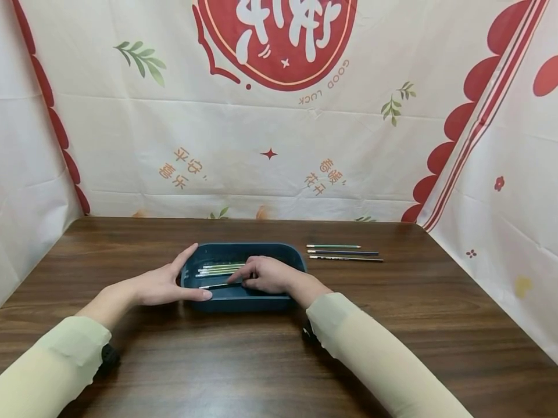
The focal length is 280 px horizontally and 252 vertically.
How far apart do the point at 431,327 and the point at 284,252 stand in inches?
12.96

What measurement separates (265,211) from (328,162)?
0.237 m

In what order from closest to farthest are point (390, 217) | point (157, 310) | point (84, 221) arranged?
1. point (157, 310)
2. point (84, 221)
3. point (390, 217)

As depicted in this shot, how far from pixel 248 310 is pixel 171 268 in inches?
6.67

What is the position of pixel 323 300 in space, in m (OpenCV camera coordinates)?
(0.069, 0.159, 0.433)

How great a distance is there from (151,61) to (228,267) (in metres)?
0.493

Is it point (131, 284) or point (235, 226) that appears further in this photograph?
point (235, 226)

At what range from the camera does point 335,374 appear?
45.0cm

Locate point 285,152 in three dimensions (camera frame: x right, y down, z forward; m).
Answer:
(0.017, -0.163, 0.715)

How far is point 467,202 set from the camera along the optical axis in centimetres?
74.1

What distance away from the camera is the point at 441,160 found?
0.787m

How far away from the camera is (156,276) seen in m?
0.470

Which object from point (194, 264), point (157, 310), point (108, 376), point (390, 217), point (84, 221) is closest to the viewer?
point (108, 376)

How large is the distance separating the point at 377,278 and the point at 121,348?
53.8cm

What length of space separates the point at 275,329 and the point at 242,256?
0.187 m

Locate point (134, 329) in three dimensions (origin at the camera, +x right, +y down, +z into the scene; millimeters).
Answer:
(-254, 236, 477)

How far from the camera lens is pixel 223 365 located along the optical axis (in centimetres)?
44.0

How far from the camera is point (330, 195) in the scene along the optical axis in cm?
81.0

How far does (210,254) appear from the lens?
615 millimetres

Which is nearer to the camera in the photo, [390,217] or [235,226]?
[235,226]

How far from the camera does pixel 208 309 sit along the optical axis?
523 mm

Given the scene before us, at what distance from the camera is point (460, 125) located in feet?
2.392

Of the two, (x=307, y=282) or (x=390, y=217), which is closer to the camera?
(x=307, y=282)
